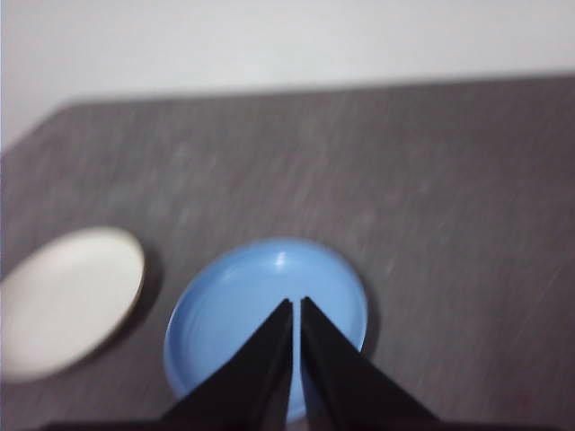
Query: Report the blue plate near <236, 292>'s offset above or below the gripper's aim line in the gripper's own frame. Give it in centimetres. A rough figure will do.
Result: down: 17
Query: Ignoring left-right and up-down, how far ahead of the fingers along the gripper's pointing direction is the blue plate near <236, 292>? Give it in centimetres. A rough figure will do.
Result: 28
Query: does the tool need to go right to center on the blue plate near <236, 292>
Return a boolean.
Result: False
